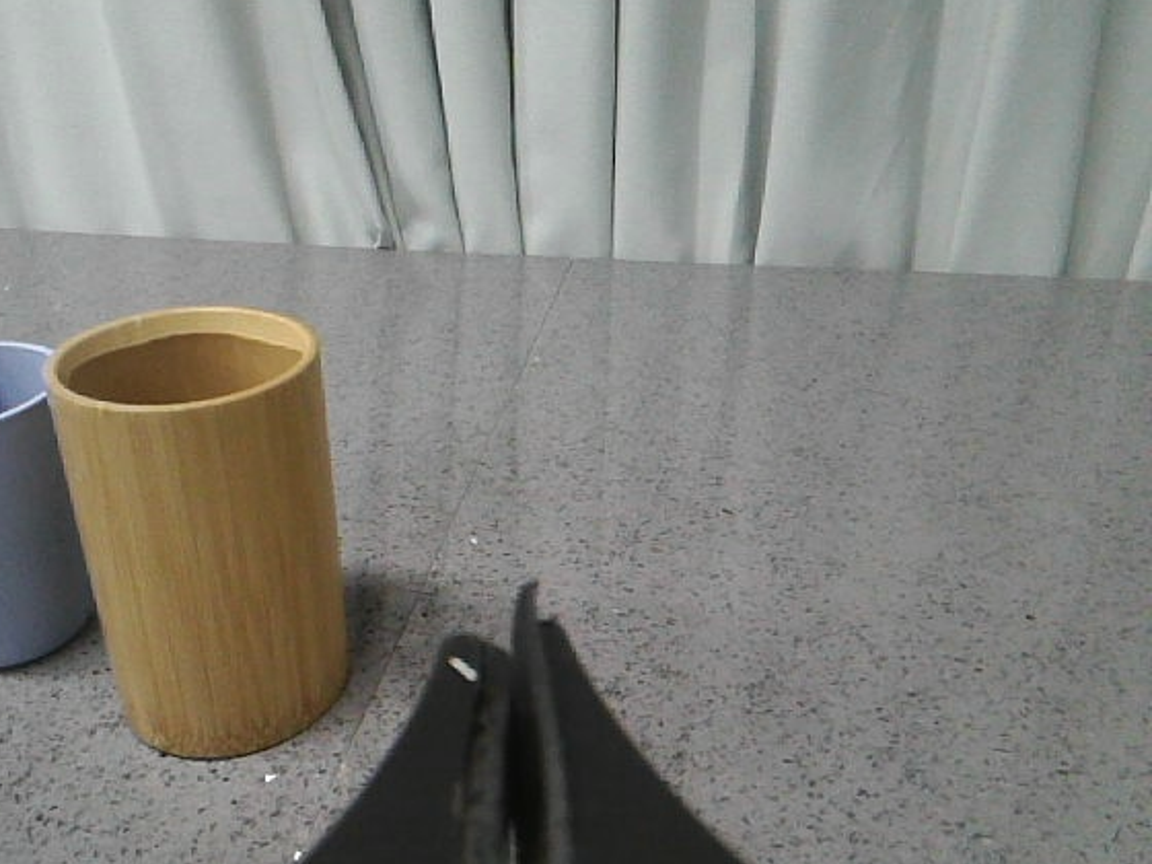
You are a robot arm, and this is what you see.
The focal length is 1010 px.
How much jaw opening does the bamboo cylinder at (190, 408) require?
Maybe 3 inches.
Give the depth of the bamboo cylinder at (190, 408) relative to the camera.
The camera is 11 inches from the bamboo cylinder at (190, 408).
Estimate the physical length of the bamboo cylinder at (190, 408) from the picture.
It's 6 inches long.
